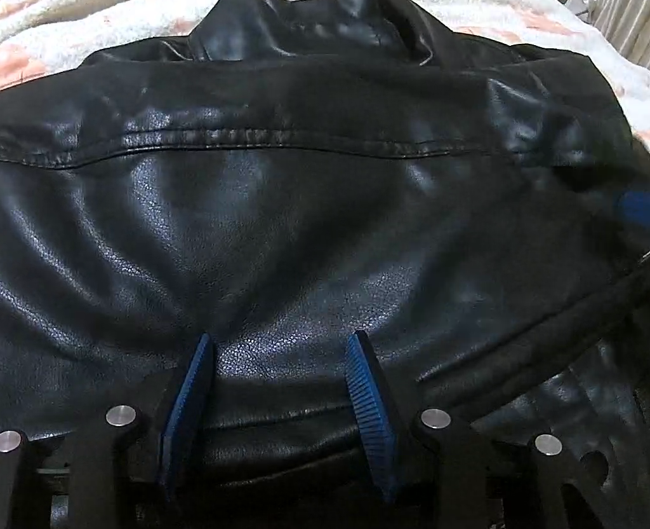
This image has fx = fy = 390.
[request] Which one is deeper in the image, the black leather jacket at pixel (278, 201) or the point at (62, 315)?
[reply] The black leather jacket at pixel (278, 201)
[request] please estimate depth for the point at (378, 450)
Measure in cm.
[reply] Approximately 7.9 centimetres
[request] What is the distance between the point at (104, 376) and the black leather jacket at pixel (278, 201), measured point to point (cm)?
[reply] Approximately 8.0 centimetres
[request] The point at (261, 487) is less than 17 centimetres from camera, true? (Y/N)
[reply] Y
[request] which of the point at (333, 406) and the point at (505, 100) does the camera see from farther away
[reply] The point at (505, 100)
